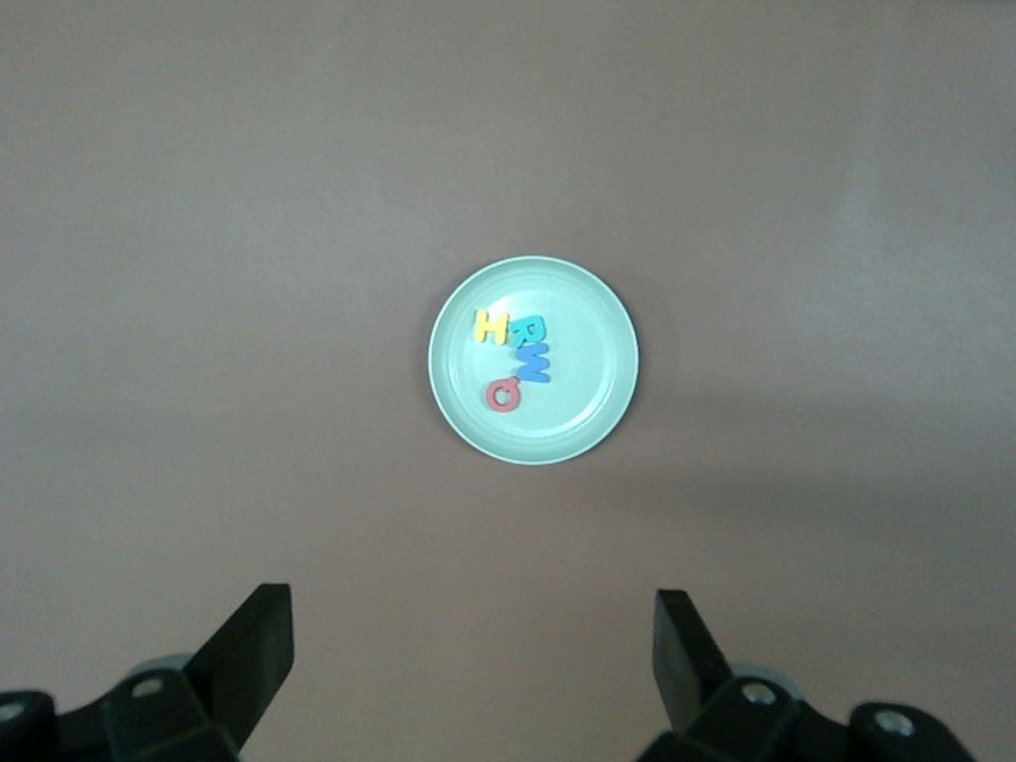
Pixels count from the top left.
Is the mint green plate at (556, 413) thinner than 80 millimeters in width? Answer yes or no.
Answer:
no
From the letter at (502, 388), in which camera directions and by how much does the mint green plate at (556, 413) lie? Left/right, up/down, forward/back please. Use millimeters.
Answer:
right by 53 millimeters; down by 25 millimeters; back by 1 millimeter
